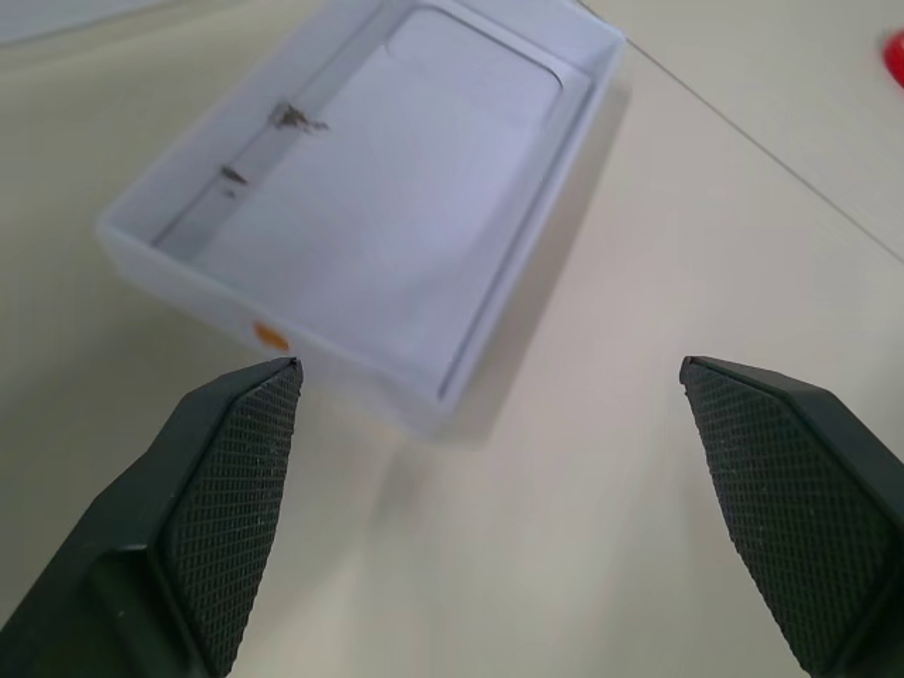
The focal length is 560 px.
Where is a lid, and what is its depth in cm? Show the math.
Pixel: (380, 198)
Opposite edges: (243, 84), (568, 255)
Size in the image = sqrt((568 - 243)^2 + (255 - 84)^2) = 367 px
Real size: about 12.6 cm
Depth = focal length * real size / size in the image = 560 * 12.6 / 367 = 19.2 cm
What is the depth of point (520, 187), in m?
0.206
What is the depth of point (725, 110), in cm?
26.7
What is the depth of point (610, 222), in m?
0.211
